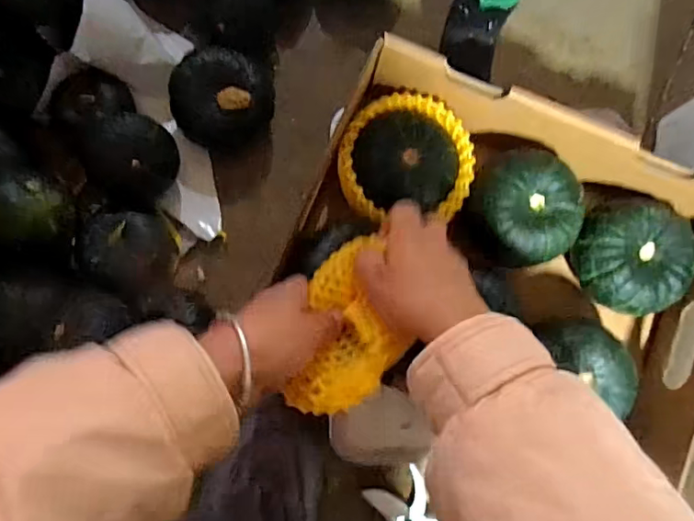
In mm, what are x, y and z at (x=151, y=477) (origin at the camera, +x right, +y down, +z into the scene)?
(-96, 106, 253)

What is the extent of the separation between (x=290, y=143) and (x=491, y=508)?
44.5cm

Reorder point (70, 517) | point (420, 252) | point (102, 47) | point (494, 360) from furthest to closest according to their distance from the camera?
point (102, 47)
point (420, 252)
point (494, 360)
point (70, 517)

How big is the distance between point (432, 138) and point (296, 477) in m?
0.327

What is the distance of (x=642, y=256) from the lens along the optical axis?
1.509ft

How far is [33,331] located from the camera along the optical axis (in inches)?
19.03

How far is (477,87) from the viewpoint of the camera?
1.484 feet

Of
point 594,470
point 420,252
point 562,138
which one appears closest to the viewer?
point 594,470

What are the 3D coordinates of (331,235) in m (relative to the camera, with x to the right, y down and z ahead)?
(-0.014, -0.020, 0.429)

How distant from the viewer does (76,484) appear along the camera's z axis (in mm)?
231

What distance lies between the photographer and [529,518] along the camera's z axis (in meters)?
0.247

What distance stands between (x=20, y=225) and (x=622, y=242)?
529 mm

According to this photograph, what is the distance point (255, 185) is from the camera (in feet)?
1.933

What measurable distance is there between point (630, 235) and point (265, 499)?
14.81 inches

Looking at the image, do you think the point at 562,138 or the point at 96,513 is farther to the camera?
the point at 562,138

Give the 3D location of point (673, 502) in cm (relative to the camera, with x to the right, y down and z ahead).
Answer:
(15.2, 11.3, 25.7)

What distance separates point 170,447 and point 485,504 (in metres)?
0.157

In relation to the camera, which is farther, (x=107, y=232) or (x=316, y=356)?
(x=107, y=232)

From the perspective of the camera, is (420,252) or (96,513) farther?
(420,252)

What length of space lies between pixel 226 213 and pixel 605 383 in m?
0.396

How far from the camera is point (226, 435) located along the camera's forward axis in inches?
11.41

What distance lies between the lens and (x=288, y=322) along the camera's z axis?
1.092 ft

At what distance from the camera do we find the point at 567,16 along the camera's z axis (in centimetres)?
64.0
